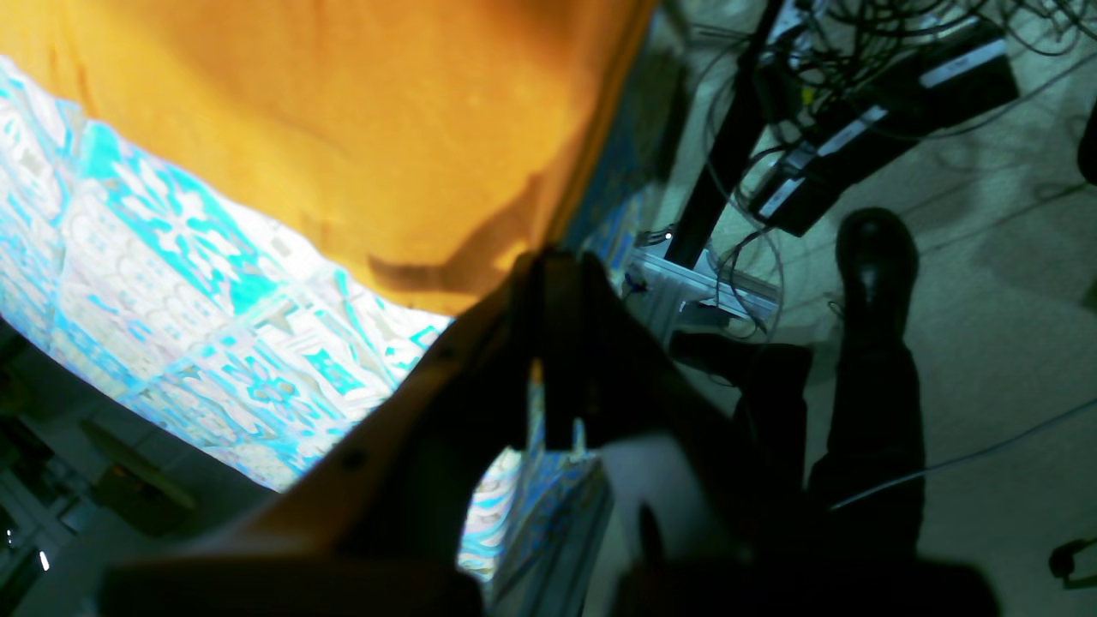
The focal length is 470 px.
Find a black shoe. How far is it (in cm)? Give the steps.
Pixel: (878, 251)
Edges: (869, 332), (882, 209)
Apparent span = √((882 - 869)² + (332 - 209)²) = 124 px
Real span ≈ 20.6 cm
Depth = focal length · real span / apparent span = 470 · 20.6 / 124 = 78.1 cm
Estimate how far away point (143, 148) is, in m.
0.172
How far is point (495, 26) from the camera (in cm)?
9.9
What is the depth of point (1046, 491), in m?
1.003
